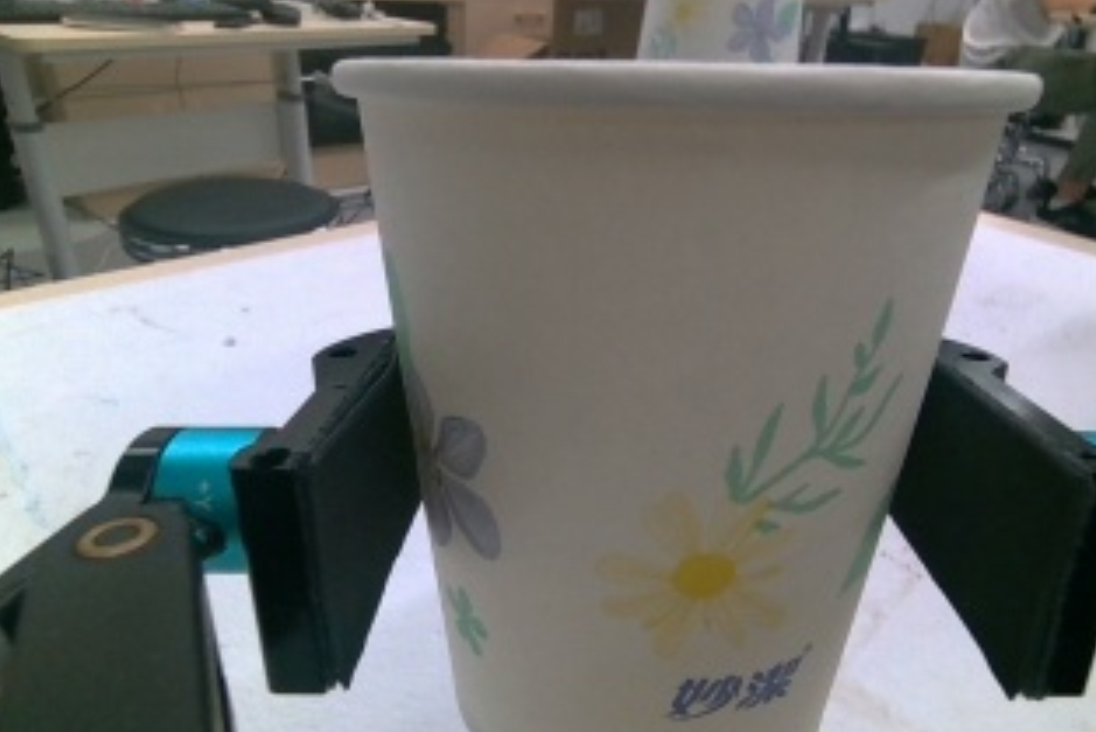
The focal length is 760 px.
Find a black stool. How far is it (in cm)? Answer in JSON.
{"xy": [218, 211], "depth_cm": 112.2}
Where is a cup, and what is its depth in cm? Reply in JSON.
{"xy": [677, 229], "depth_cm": 5.9}
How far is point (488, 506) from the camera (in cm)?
7.8
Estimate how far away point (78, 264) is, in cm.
158.8
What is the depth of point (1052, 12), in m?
2.45
